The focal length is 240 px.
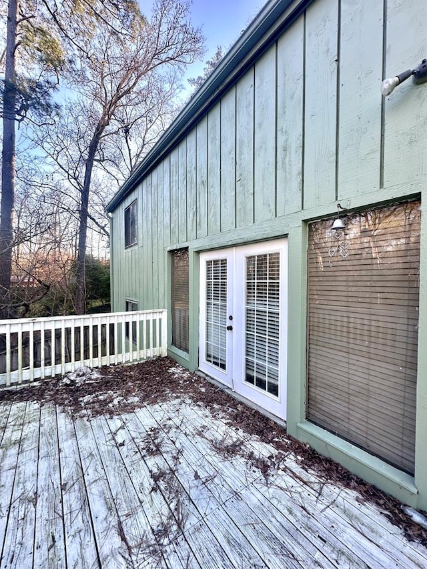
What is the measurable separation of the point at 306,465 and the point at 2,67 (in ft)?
37.7

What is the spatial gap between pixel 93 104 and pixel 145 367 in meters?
10.3

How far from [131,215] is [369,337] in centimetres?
635

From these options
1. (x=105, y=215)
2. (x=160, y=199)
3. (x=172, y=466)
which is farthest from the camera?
(x=105, y=215)

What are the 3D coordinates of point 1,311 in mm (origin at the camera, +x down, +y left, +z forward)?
(764, 5918, 6824)

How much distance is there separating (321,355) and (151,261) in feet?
13.4

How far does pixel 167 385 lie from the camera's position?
3.42m

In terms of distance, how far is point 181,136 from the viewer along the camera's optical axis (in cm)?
412

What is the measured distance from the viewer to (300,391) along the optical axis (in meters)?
2.21

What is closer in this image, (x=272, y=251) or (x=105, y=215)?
(x=272, y=251)

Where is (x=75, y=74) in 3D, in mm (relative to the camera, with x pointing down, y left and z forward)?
(-6607, 4352, 7680)

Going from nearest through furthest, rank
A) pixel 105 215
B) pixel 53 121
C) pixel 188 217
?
pixel 188 217 → pixel 53 121 → pixel 105 215

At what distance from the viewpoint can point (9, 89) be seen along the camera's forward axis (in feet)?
21.8

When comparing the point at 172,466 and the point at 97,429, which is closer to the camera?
the point at 172,466

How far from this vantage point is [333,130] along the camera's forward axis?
1.95 meters

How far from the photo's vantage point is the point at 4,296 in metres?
6.74

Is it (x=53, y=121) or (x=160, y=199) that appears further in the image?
(x=53, y=121)

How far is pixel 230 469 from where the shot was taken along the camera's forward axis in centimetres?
185

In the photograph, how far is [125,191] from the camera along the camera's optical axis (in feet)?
21.8

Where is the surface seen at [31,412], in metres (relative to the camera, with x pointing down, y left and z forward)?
(1.38, 1.97, 2.63)

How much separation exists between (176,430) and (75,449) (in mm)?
856

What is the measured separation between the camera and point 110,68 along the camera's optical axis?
26.9 feet

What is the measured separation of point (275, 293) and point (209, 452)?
1578 mm
